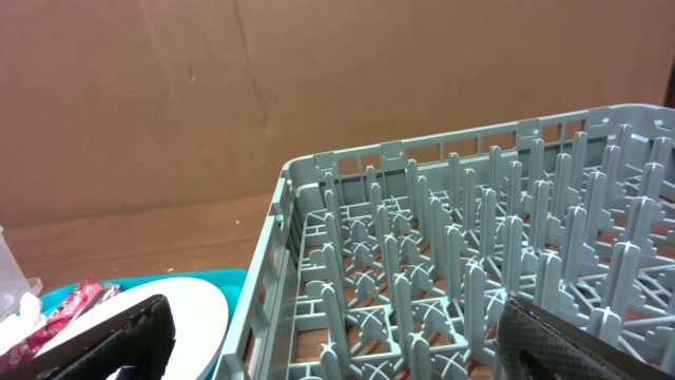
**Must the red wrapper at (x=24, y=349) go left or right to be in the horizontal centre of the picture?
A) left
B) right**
B)

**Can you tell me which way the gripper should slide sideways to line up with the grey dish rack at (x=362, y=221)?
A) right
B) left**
A)

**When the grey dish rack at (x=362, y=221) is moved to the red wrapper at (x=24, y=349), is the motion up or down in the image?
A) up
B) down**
B)

